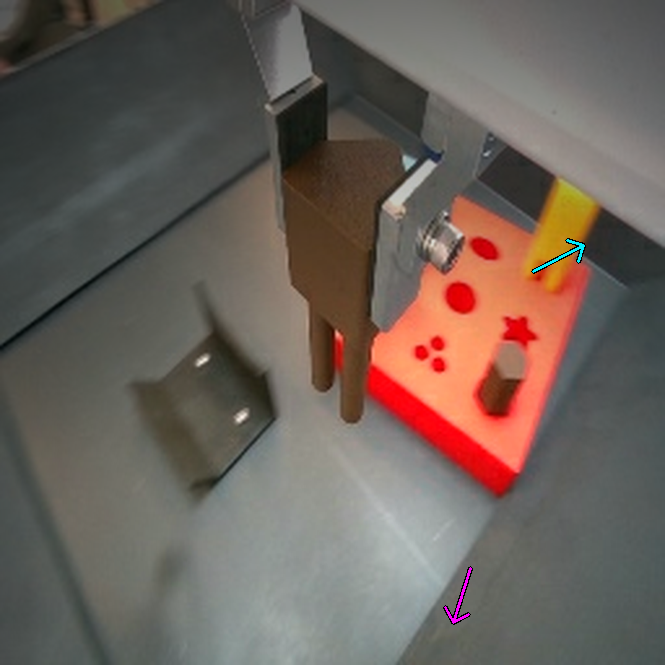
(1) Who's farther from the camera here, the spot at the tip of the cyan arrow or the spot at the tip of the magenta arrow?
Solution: spot at the tip of the cyan arrow
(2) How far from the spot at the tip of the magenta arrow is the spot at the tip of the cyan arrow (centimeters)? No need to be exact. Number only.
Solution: 41
